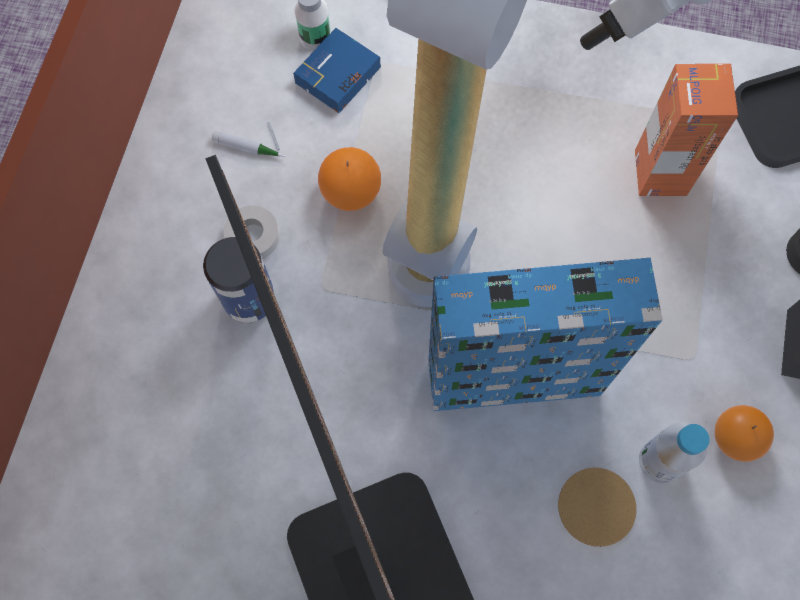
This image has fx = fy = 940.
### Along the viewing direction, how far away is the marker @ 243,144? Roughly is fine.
1222 millimeters

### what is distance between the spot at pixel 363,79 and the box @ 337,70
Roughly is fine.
36 millimeters

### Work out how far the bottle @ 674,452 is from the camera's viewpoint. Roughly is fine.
985 millimeters

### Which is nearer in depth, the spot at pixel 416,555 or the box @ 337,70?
the spot at pixel 416,555

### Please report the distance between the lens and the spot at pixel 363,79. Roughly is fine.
1248 millimeters

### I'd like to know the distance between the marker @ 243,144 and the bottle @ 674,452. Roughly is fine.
655 millimeters

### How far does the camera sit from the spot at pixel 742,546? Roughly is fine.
1063 millimeters

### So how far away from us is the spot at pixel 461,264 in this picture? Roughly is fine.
1108 millimeters

